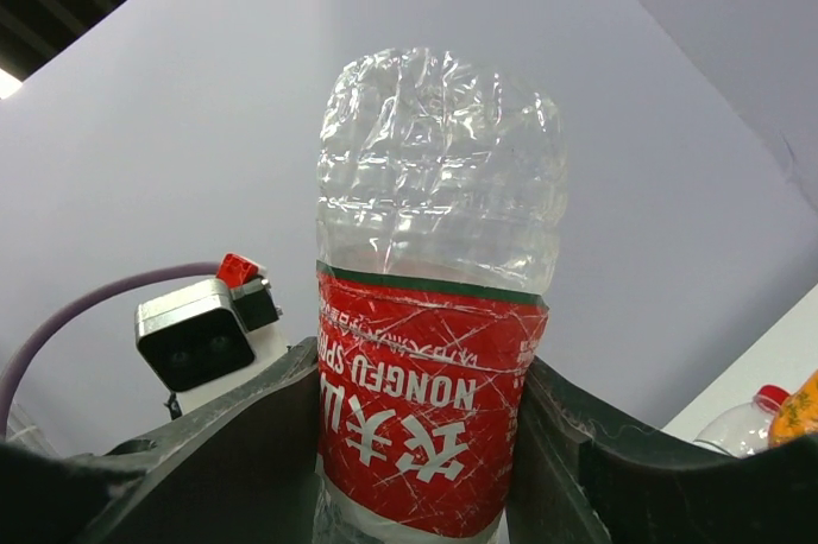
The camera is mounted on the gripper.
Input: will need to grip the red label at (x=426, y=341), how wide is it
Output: 39 mm
